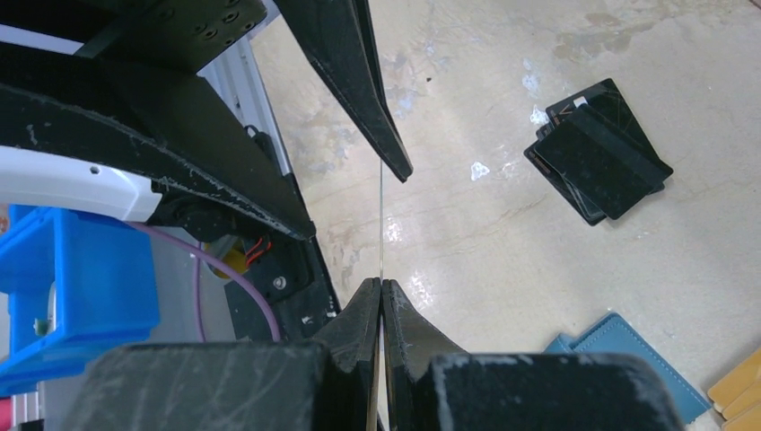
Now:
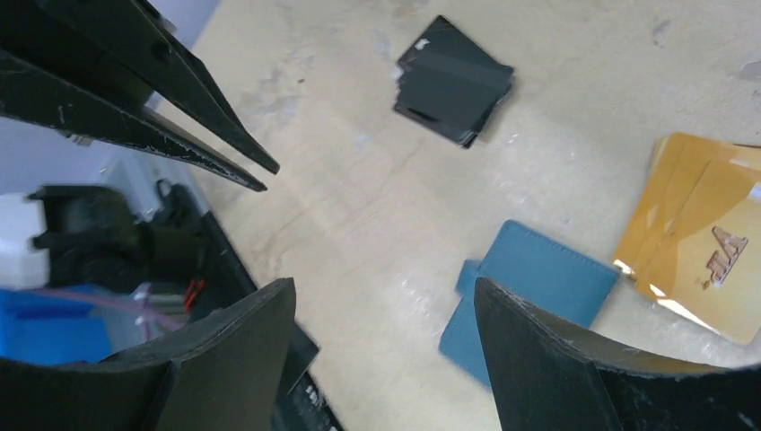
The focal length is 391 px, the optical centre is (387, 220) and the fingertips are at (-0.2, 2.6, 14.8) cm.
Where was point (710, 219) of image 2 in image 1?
out of view
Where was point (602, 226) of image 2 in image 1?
[705, 354]
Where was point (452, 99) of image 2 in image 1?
[596, 173]
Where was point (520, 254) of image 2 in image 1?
[615, 347]
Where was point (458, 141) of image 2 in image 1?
[586, 215]
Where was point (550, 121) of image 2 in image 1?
[688, 234]
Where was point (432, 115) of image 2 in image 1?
[568, 179]
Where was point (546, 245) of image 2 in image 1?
[643, 349]
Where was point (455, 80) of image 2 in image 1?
[605, 155]
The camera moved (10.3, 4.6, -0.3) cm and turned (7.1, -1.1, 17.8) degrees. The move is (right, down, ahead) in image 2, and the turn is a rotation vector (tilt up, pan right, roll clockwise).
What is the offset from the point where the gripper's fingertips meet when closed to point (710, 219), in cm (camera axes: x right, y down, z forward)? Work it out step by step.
In image 1: out of view, so can't triangulate
Depth by eye ≈ 21.0 cm
Right of the camera ≈ 17.6 cm
Down from the camera ≈ -0.1 cm
From the fingertips = (right, down, depth) - fingertips = (17.6, -0.1, 21.0) - (-0.2, 2.6, 14.8) = (17.8, -2.7, 6.2) cm
Between the fingers? no
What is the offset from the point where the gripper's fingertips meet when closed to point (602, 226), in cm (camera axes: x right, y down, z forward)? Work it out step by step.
In image 1: (705, 354)
Lens distortion: small
With the camera's turn undone = (705, 354) rotated by (-7.1, 1.1, -17.8) degrees = (764, 300)
Parallax in x = 764 - 602 = 162 px
Pixels from centre = 764 - 387 = 377 px
Depth = (focal length × move right - pixels from centre × move ahead) / parallax = (391 × 10.3 - 377 × (-0.3)) / 162 = (4027.3 - (-113.1)) / 162 = 4140.4 / 162 = 25.6 cm
Right of the camera = (x - centre x) × depth / focal length = (602 - 387) × 25.6 / 391 = 14.1 cm
Down from the camera = (y - centre y) × depth / focal length = (226 - 220) × 25.6 / 391 = 0.4 cm
From the fingertips = (right, down, depth) - fingertips = (14.1, 0.4, 25.6) - (-0.2, 2.6, 14.8) = (14.3, -2.2, 10.8) cm
Between the fingers? no
